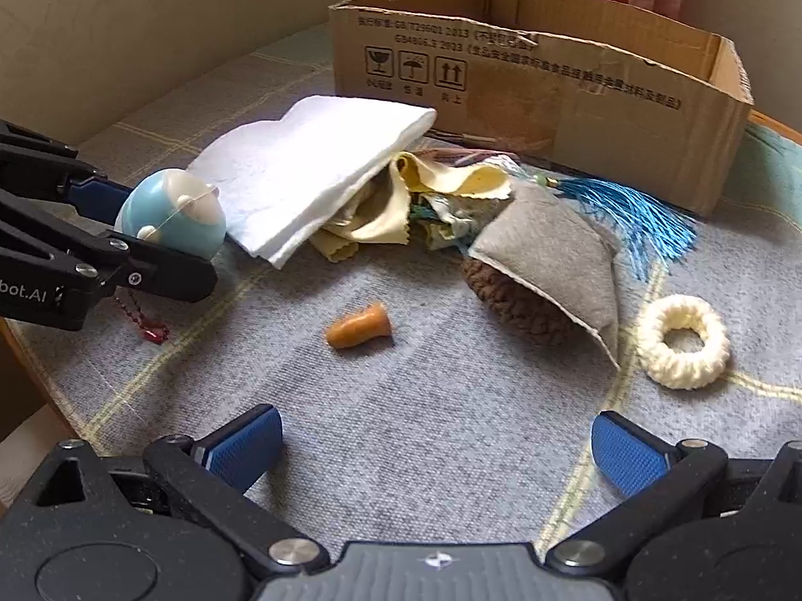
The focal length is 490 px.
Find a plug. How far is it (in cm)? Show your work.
Pixel: (359, 330)
Opposite edges: (324, 332), (390, 321)
Apparent span = √((390 − 324)² + (332 − 321)²) = 67 px
Real span ≈ 2.5 cm
Depth = focal length × real span ÷ apparent span = 490 × 2.5 ÷ 67 = 18.3 cm
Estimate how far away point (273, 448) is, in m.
0.13
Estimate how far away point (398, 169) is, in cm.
20.9
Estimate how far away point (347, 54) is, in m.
0.28
